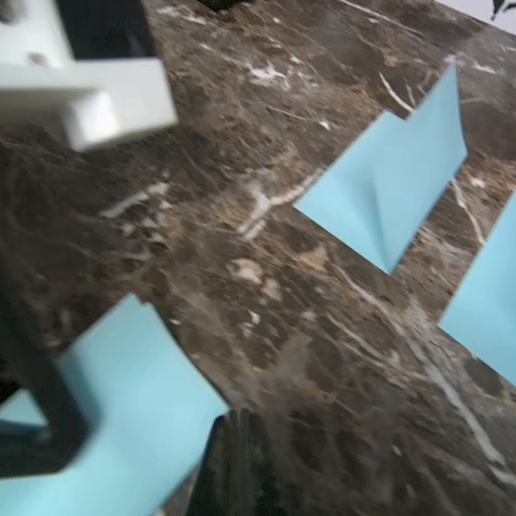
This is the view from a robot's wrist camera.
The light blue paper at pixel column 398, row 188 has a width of 0.061 m.
